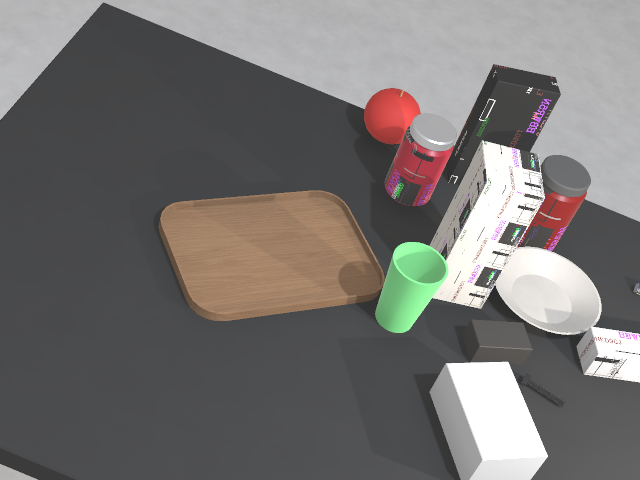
Do you think the cup @ column 406, row 292 or the box @ column 504, row 115 is closer to the camera?
cup
Do you think the surface at column 283, row 395 or the surface at column 542, row 221 is closer to the camera?
surface at column 283, row 395
Do you think the surface at column 394, row 121 or the surface at column 238, row 309 is closer to the camera?
surface at column 238, row 309
So how far away from us is the tray @ column 269, row 254 in this picture? Give it in m.
1.32
What's the distance from my viewpoint to the surface at column 320, row 275? Give it in m.
1.32
Estimate depth: the surface at column 126, row 158. Give it in m.
1.37
I'd like the distance from the camera to the surface at column 390, row 176. Give it in m.
1.44
